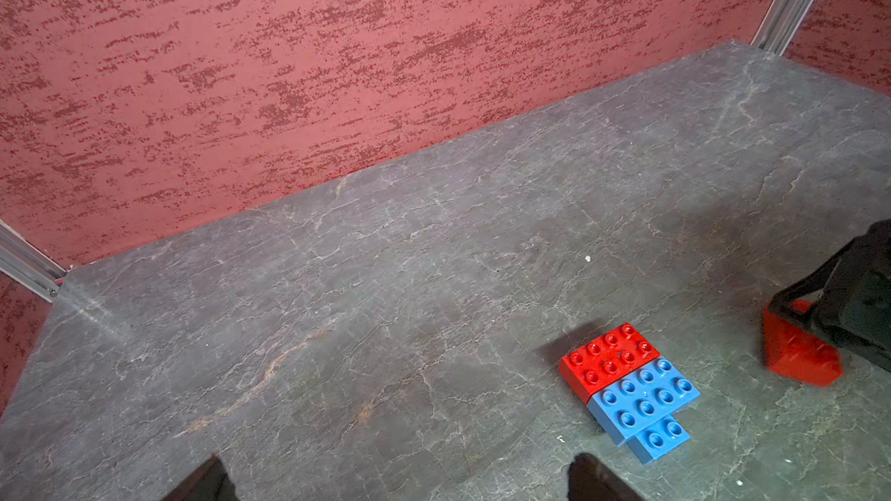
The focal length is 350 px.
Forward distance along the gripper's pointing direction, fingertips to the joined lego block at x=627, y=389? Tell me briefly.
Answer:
Looks like 12.5 centimetres.
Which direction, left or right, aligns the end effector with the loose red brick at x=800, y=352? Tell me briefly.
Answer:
Right, that's it.
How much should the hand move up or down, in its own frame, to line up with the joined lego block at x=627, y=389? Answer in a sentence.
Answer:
It's 9.2 centimetres down.
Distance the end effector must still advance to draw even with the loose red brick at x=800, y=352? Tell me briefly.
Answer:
Looks like 14.1 centimetres.
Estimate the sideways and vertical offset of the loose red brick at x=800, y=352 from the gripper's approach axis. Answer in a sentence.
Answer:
The gripper should go 29.6 centimetres to the right and 7.4 centimetres down.
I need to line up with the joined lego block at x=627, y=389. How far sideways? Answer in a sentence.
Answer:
My estimate is 16.3 centimetres to the right.
